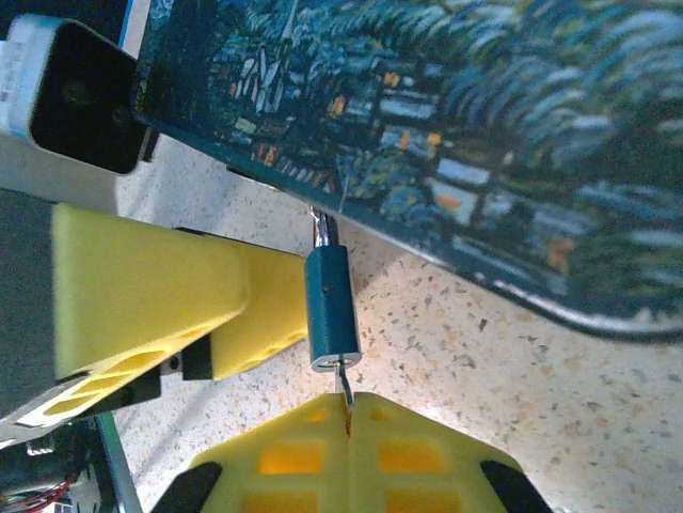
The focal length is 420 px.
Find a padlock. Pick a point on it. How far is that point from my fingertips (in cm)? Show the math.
Where the fingertips would meet: pixel (349, 416), depth ≈ 9.3 cm
Padlock: pixel (332, 310), depth ≈ 9.3 cm
Ahead = object depth - fingertip depth = 9.3 - 9.3 = 0.0 cm
Right of the fingertips ≈ -0.4 cm
Down from the fingertips ≈ -2.4 cm
Total distance = √(ahead² + right² + down²) = √(0.0² + (-0.4)² + (-2.4)²) = 2.4 cm
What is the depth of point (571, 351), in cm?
10.2
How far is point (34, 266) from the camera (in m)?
0.081
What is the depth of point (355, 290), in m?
0.159
